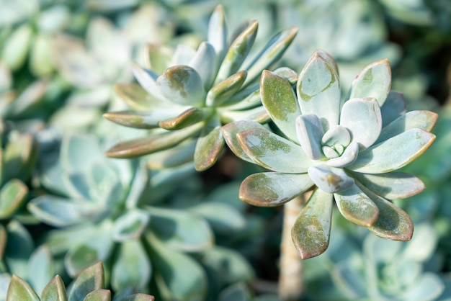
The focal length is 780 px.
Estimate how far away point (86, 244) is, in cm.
44.0
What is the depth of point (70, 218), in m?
0.44
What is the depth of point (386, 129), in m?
0.37
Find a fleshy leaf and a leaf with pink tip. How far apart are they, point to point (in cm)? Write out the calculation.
Fleshy leaf: pixel (152, 142), depth ≈ 37.6 cm
Leaf with pink tip: pixel (393, 153), depth ≈ 34.8 cm
Difference across the image ≈ 11.1 cm
Depth difference = 37.6 - 34.8 = 2.8 cm
Distance = sqrt(difference across the image^2 + depth difference^2) = sqrt(11.1^2 + 2.8^2) = 11.4 cm
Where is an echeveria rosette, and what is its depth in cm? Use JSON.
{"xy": [334, 151], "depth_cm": 35.7}
